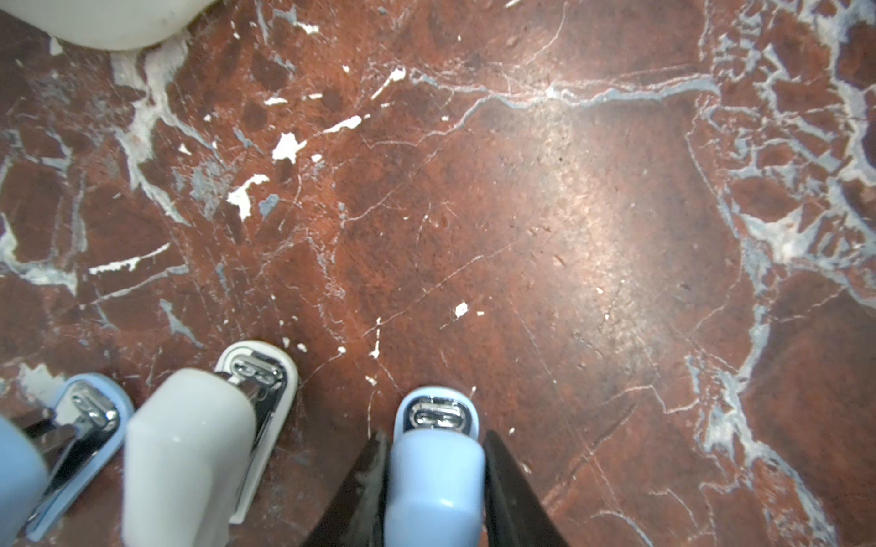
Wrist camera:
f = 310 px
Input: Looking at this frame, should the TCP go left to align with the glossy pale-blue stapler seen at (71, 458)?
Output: Yep.
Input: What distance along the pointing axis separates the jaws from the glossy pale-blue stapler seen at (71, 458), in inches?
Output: 0.3 inches.
